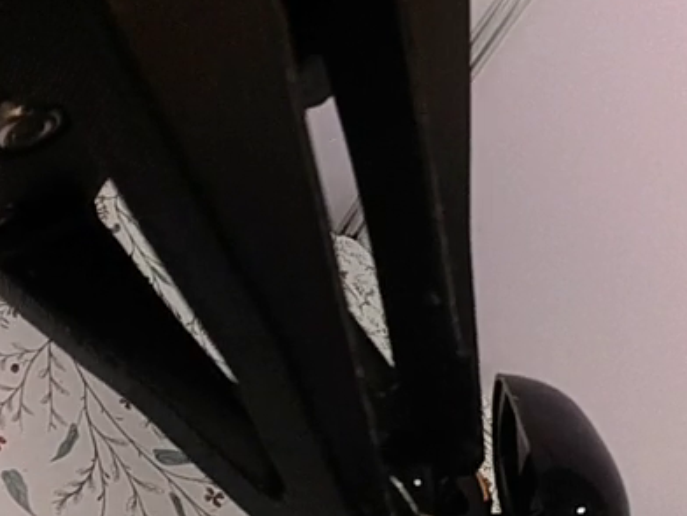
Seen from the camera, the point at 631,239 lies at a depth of 61.1 centimetres.
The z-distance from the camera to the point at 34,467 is 29.1 centimetres.
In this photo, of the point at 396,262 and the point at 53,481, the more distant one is the point at 53,481.
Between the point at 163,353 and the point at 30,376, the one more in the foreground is the point at 163,353.
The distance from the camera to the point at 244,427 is 6.8 centimetres.
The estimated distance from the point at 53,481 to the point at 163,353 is 28.4 centimetres.
